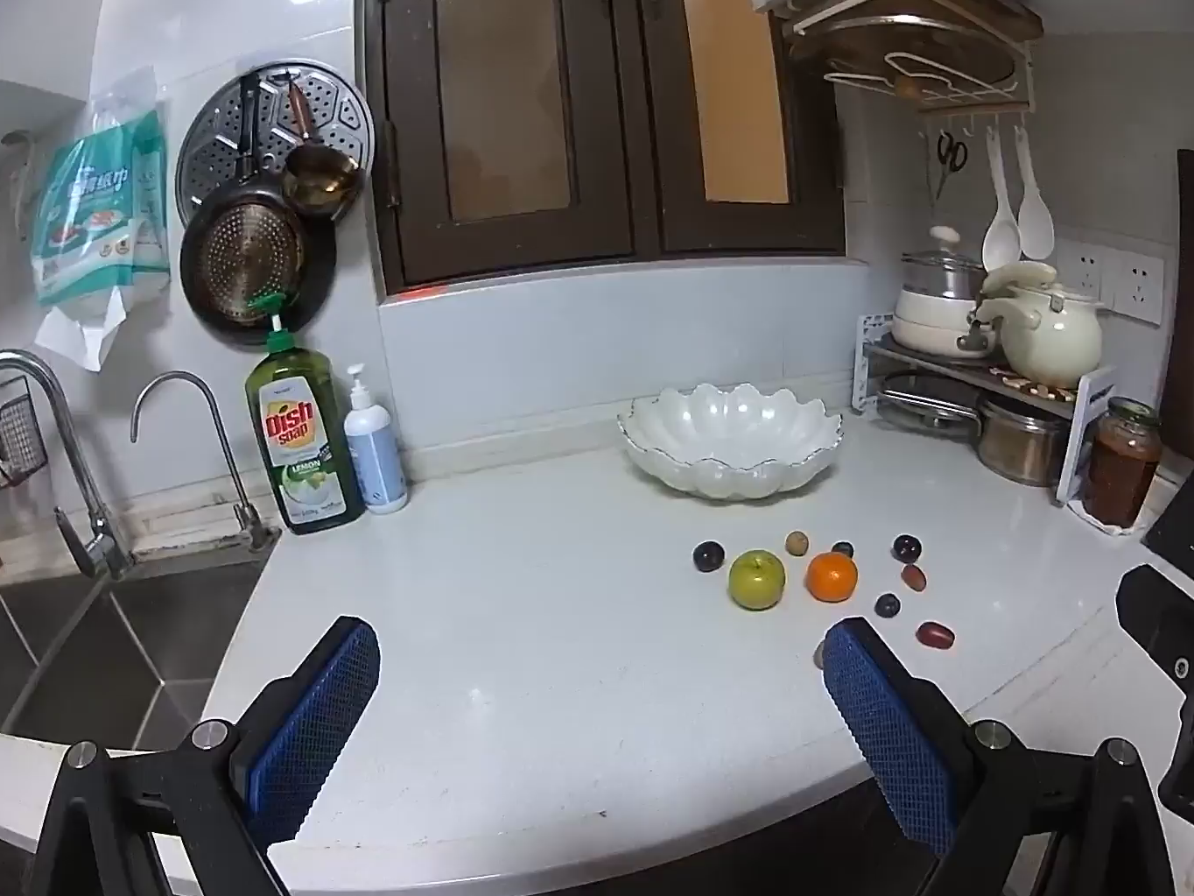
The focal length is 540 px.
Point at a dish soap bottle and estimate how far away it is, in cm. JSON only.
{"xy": [292, 404], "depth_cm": 55.4}
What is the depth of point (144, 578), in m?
0.56
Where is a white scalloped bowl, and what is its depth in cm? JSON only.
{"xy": [716, 443], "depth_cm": 75.0}
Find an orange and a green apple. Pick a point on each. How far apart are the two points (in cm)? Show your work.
Orange: at (832, 577), depth ≈ 42.1 cm
Green apple: at (755, 577), depth ≈ 42.0 cm
Offset in the image plane ≈ 7.1 cm
Depth offset = 42.1 - 42.0 = 0.1 cm
Straight-line distance = sqrt(offset in the image plane^2 + depth offset^2) = sqrt(7.1^2 + 0.1^2) = 7.1 cm
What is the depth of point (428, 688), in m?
0.38
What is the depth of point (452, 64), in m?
0.60
